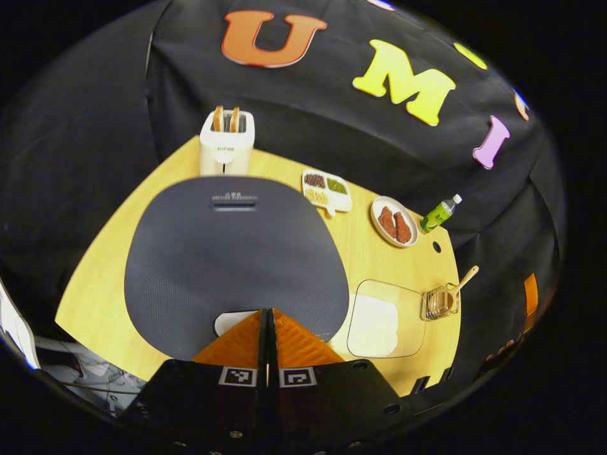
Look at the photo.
Is it more than 7 inches from the camera to the spot at column 203, row 137?
Yes

the depth at the spot at column 422, row 165?
25.3 inches

What's the range from the camera to the spot at column 169, row 310?
4.8 inches

Which one is closer up, the spot at column 191, row 127 or the spot at column 268, row 330?
The spot at column 268, row 330

Depth order question: does the spot at column 128, row 279 come after the spot at column 374, row 210 going away from the camera?
No

